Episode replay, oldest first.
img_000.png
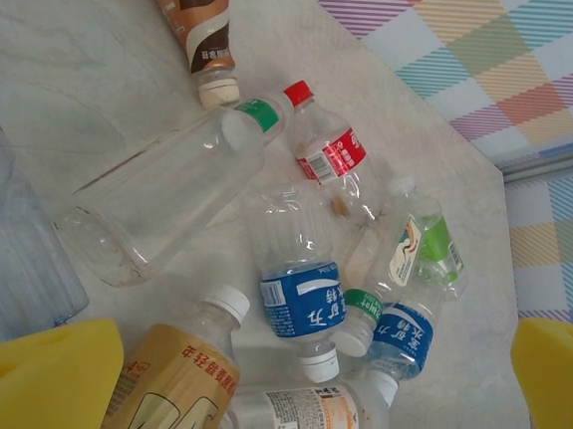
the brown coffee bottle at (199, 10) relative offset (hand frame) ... Left by 9 centimeters, then up by 7 centimeters, then forward by 26 centimeters
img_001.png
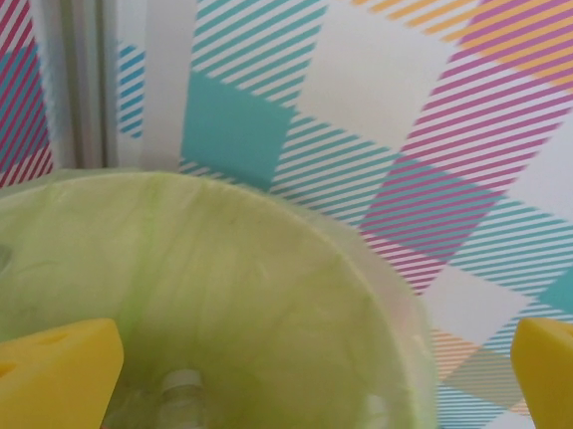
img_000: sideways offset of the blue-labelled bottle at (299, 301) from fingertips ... Left by 1 centimeter
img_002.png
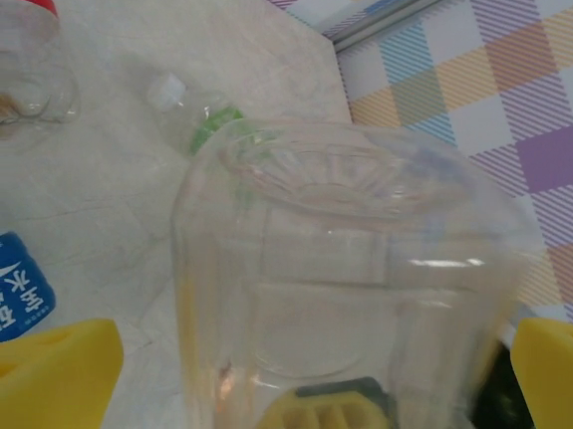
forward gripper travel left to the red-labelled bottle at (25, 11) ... 18 centimeters
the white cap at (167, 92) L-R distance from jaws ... Left by 12 centimeters
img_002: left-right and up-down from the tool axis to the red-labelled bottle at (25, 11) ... Left by 17 centimeters, then up by 7 centimeters
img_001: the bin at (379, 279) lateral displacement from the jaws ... Right by 4 centimeters
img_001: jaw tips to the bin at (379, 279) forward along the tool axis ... 13 centimeters
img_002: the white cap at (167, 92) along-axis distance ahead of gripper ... 26 centimeters
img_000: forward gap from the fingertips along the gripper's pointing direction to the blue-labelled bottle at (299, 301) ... 16 centimeters
